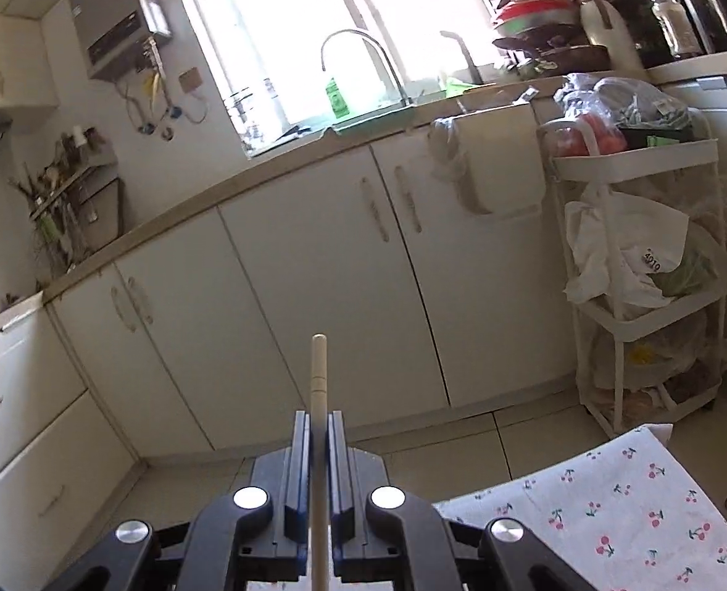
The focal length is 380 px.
| distance from pixel [574, 301] to the chopstick at [320, 388] | 68.3 centimetres |
| the chopstick at [320, 388] distance from viewpoint | 13.5 centimetres |
| point-to-point distance pixel [577, 431]–pixel [619, 168] | 63.2 centimetres |
| measured distance pixel [239, 103] to pixel [492, 264] | 112.9 centimetres |
